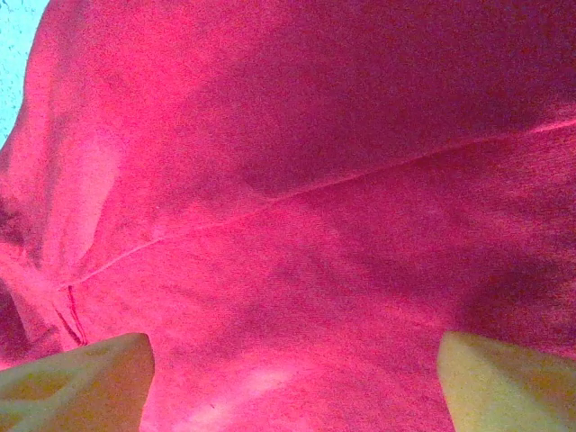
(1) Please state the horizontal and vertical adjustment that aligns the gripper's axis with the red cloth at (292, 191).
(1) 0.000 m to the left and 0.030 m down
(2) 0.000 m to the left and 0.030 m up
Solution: (2)
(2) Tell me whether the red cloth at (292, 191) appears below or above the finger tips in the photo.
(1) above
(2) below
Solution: (1)
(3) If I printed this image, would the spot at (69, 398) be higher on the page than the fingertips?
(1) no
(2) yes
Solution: (1)
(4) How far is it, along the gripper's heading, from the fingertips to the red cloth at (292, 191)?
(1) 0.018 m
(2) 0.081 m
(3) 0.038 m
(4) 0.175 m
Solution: (3)
